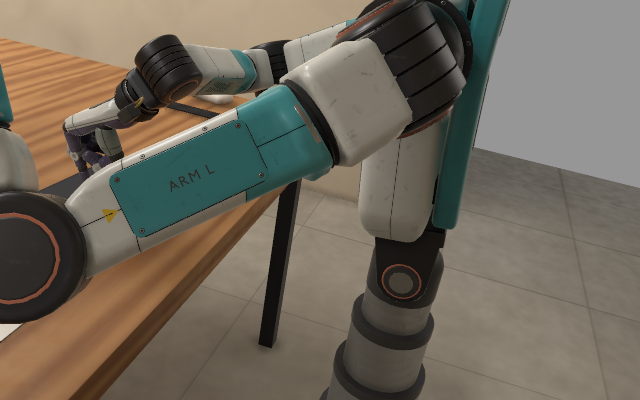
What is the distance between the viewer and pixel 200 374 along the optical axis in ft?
5.56

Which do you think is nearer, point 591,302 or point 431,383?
point 431,383

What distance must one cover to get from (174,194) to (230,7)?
2.35 metres

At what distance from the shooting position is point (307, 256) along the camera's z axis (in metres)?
2.35

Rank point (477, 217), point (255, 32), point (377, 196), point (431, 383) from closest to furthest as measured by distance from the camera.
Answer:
point (377, 196) < point (431, 383) < point (255, 32) < point (477, 217)

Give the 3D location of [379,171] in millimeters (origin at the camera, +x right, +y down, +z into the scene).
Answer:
(67, -32, 668)

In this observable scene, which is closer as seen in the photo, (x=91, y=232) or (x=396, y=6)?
(x=91, y=232)

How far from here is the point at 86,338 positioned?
715 millimetres

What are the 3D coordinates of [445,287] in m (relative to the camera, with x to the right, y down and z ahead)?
(0.489, 0.341, 2.305)

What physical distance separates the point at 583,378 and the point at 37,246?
6.376 ft

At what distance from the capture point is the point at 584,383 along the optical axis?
1928 millimetres

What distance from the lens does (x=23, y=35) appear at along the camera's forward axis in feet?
9.82

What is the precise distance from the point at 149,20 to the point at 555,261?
216.0cm

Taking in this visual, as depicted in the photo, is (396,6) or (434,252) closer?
(396,6)

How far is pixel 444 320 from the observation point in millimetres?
2112

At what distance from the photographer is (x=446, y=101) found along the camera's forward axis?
496 millimetres

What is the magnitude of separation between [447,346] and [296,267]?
63.3cm

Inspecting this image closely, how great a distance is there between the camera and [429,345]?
1975 mm

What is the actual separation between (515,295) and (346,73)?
2.06 meters

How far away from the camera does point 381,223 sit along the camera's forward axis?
0.70 meters

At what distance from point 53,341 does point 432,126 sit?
506 mm

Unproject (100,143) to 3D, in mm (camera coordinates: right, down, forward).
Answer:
(-314, -81, 847)

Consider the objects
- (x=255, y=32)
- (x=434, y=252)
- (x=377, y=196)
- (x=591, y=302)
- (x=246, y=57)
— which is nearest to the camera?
(x=377, y=196)
